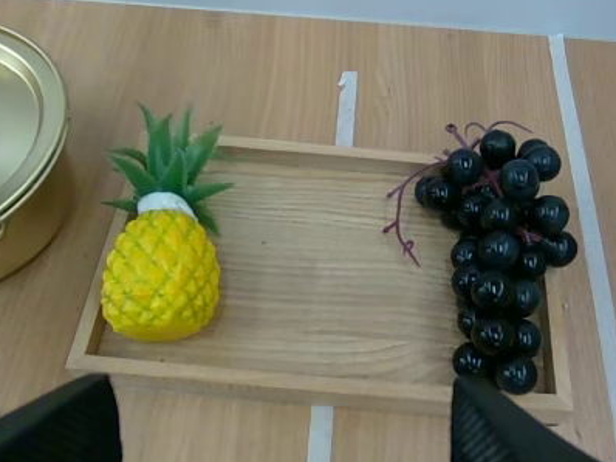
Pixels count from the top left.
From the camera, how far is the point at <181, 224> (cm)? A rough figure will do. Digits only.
31
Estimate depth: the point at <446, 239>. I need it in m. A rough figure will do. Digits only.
0.37
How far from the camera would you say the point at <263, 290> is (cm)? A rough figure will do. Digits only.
35
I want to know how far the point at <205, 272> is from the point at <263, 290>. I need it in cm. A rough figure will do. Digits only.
5
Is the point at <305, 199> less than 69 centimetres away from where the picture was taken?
Yes
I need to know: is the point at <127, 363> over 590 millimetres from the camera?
No
